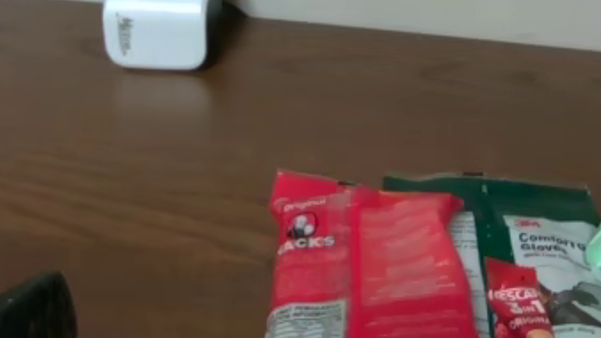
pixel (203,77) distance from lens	51.8 cm
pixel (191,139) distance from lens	44.0 cm
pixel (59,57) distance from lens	54.5 cm
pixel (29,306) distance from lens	8.8 cm
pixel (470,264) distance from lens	30.6 cm
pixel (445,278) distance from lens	26.5 cm
